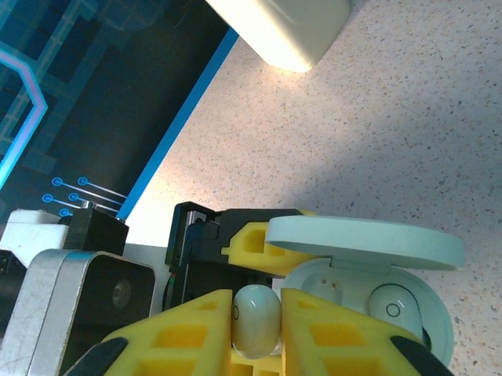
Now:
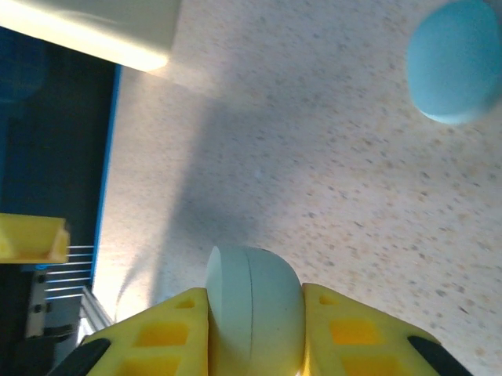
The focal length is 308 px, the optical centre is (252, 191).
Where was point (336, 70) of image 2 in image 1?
out of view
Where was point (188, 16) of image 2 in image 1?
[352, 42]
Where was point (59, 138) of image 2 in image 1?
[143, 82]
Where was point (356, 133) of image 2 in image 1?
out of view
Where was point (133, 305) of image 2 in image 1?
hidden
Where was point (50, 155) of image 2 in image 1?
[128, 95]
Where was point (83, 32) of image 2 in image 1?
[256, 14]
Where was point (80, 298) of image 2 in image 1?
hidden
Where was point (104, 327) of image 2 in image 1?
hidden
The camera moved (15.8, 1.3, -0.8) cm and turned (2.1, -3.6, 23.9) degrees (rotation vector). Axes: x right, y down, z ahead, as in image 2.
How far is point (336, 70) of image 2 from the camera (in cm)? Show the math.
Match in image 1: out of view, so can't triangulate
Depth ≈ 22.9 cm
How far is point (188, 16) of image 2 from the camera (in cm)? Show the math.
Match in image 1: (352, 42)
Lens distortion: small
With the camera's turn undone = (352, 42) rotated by (-2.1, 3.6, -23.9) degrees = (304, 22)
Shift in x = 304 - 188 = 116 px
Pixels from centre = 304 - 252 = 52 px
Depth = (focal length · move right - pixels from centre · move ahead) / shift = (308 · 15.8 - 52 · (-0.8)) / 116 = (4866.4 - (-41.6)) / 116 = 4908 / 116 = 42.3 cm
